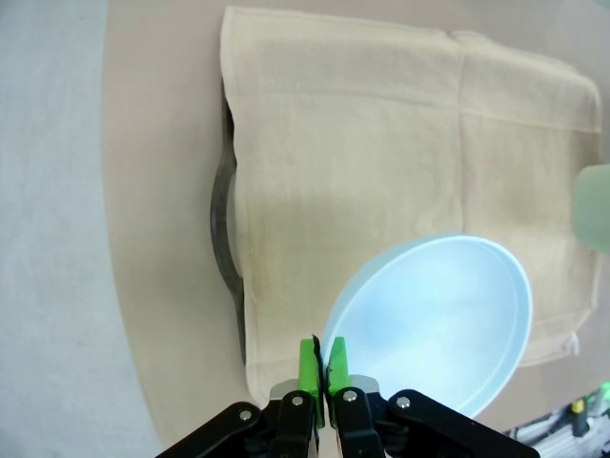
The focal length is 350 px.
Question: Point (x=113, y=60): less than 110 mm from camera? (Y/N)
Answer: N

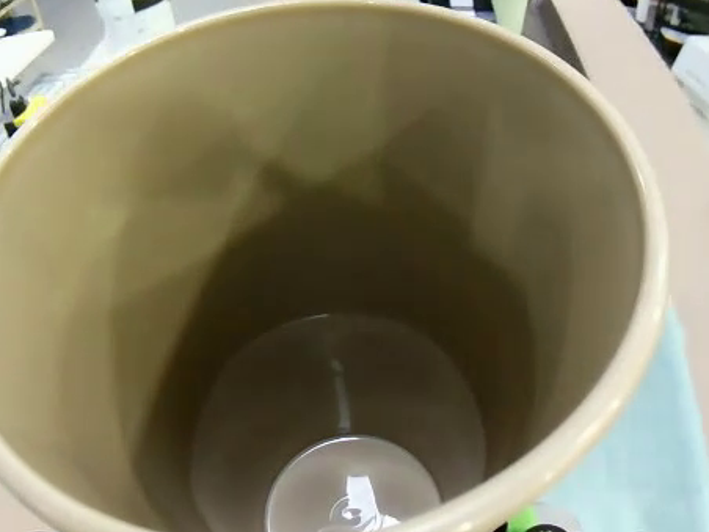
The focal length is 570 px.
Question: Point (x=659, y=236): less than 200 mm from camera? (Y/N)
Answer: Y

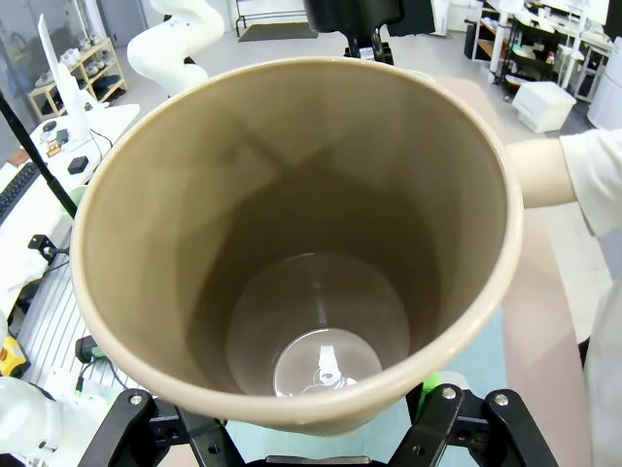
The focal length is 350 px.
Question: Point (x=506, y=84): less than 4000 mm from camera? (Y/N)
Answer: Y

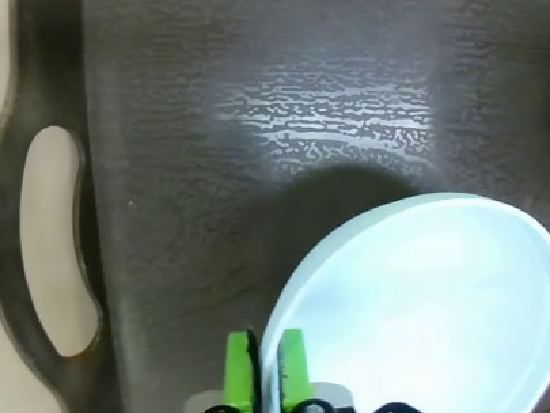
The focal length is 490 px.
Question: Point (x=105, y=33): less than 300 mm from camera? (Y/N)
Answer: Y

